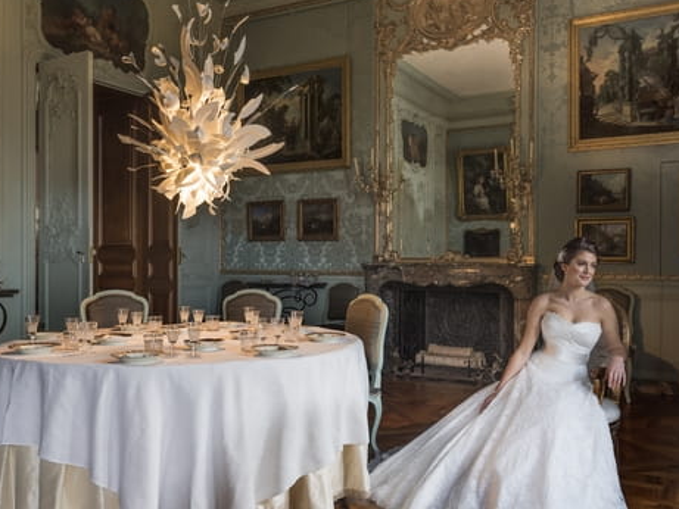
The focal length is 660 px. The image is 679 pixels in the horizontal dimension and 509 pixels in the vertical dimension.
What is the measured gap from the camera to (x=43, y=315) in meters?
6.51

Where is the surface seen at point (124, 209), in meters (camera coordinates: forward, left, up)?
(7.90, 2.52, 0.53)

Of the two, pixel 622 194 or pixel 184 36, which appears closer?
pixel 184 36

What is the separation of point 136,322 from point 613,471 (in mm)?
2533

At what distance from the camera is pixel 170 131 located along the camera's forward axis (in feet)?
10.8

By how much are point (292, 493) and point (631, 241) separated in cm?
434

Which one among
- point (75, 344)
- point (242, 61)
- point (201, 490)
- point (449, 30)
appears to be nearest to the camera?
point (201, 490)

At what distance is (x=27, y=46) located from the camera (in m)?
6.49

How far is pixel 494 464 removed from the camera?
2825mm

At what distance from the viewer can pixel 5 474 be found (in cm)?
284

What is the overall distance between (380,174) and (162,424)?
5.04 meters

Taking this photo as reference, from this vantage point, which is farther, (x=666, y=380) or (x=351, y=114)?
(x=351, y=114)

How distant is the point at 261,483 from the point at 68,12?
5.83 metres

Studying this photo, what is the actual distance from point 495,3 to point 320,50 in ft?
6.99

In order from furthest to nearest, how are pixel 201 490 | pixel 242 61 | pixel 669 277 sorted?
1. pixel 242 61
2. pixel 669 277
3. pixel 201 490

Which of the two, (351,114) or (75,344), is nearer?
(75,344)

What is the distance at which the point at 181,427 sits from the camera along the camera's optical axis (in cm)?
258

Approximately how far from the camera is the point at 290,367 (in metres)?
2.79

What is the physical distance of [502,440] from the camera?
9.51 feet

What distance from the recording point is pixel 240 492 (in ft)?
8.44

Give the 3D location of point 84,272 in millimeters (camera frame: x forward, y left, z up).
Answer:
(6115, 2312, -169)

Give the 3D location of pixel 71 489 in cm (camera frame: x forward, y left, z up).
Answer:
(270, 108, -95)

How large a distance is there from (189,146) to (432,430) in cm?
188
